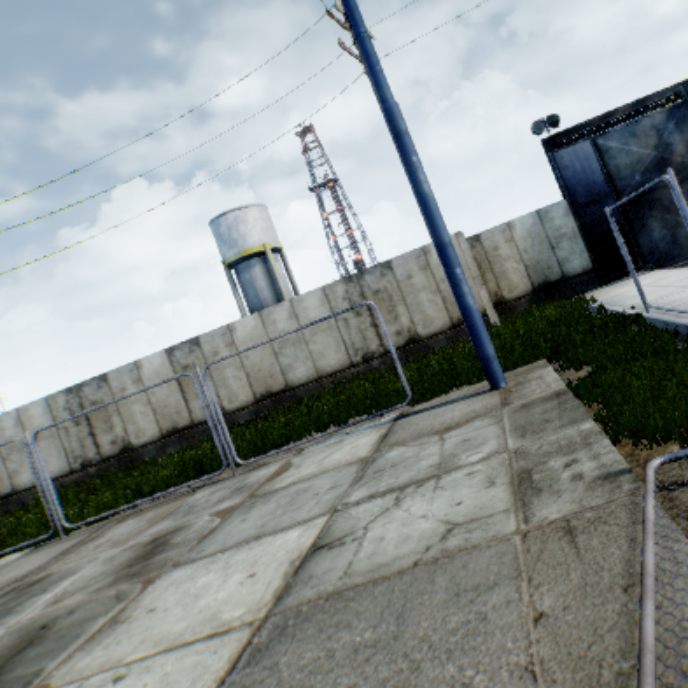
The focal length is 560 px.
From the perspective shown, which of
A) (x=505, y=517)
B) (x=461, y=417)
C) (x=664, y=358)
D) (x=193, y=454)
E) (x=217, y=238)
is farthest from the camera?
(x=217, y=238)

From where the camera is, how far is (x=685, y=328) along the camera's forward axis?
26.3 ft

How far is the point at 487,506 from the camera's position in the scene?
4579mm

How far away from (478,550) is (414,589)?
1.66ft

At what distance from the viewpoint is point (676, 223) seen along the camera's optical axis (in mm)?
19062

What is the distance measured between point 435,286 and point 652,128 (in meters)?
10.5

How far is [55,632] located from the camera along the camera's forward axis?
6.36 metres

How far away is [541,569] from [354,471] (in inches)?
175

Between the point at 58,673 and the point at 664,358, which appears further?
the point at 664,358

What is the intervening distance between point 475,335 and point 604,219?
13915 millimetres

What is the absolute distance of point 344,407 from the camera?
14.2 m

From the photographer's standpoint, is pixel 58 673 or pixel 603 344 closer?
pixel 58 673

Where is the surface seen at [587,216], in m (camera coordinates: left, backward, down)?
(-9.25, -19.83, -4.85)

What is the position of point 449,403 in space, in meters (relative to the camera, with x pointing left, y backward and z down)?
(-1.84, -9.60, 0.99)

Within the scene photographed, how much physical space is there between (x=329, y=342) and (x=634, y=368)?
13.4 m

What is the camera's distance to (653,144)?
746 inches

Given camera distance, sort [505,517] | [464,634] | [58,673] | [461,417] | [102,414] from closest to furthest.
1. [464,634]
2. [505,517]
3. [58,673]
4. [461,417]
5. [102,414]

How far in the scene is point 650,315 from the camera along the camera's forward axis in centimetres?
983

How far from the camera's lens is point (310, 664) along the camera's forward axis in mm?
3522

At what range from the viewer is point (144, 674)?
4.43 m

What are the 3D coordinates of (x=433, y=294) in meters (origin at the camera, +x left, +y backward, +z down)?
(-3.03, -18.39, -1.68)

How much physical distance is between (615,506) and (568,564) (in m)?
0.66

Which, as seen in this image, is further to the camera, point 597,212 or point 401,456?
point 597,212
